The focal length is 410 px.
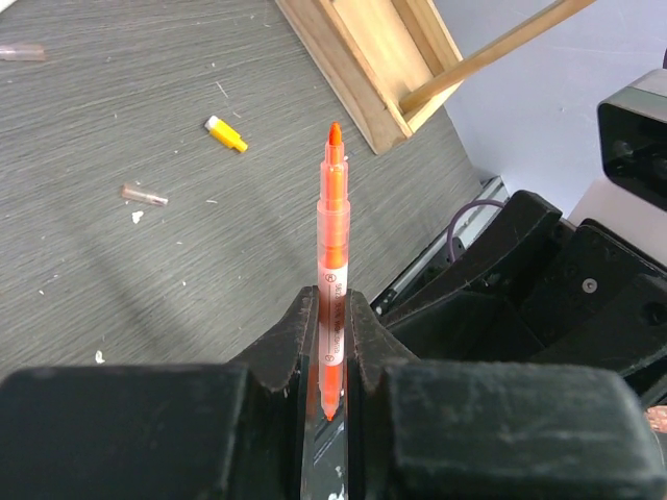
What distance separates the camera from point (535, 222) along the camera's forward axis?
0.554 feet

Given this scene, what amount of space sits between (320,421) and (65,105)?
336 millimetres

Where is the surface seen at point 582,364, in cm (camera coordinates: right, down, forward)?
(8.3, 3.8, 13.5)

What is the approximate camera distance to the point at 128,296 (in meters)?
0.30

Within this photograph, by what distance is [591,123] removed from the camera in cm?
59.6

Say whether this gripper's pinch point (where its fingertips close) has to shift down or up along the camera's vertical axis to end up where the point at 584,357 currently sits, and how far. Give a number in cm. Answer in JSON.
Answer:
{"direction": "down", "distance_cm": 1.9}

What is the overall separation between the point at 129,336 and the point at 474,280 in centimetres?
24.6

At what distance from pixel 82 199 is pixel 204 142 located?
115 mm

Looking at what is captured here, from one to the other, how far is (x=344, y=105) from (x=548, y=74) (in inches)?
13.03

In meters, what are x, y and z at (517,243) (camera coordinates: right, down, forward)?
(0.077, -0.004, 0.170)

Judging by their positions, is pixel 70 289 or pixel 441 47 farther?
pixel 441 47

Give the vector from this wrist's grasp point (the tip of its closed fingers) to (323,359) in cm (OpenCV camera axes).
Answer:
(-0.2, 2.5, 0.8)

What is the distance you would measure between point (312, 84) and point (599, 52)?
15.79 inches

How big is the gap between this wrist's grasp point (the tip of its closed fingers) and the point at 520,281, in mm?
93

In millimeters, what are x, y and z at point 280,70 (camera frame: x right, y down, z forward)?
(-57, -197, 440)

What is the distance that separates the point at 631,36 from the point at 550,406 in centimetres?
67.4

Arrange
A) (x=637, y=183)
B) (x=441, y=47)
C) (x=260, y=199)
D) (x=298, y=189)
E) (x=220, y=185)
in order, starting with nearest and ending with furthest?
(x=637, y=183) < (x=220, y=185) < (x=260, y=199) < (x=298, y=189) < (x=441, y=47)

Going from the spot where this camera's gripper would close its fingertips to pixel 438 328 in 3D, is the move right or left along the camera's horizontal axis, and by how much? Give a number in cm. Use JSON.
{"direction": "right", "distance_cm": 4.9}

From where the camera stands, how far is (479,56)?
18.46 inches

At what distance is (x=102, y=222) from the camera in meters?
0.30

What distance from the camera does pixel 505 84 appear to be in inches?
25.06

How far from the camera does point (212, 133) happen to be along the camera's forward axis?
367 mm

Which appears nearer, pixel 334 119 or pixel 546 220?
pixel 546 220

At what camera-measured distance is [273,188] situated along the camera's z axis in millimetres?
404

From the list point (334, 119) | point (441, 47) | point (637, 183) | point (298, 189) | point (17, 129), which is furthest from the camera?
point (441, 47)

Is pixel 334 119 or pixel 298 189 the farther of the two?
pixel 334 119

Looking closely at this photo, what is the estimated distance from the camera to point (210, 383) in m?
0.03
